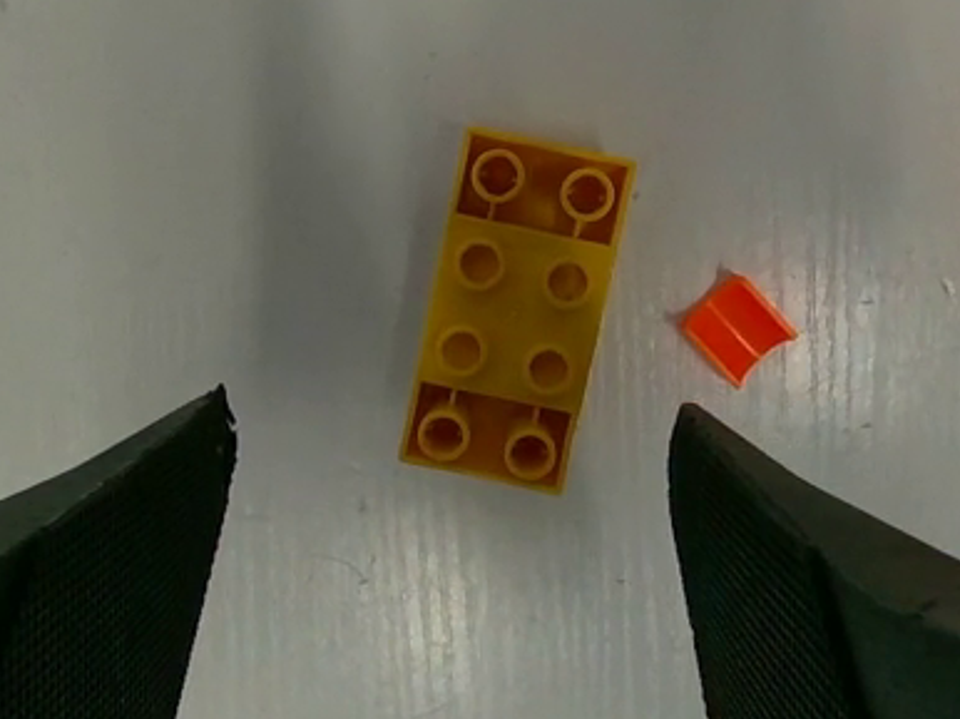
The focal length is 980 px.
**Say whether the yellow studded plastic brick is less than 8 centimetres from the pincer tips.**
Yep

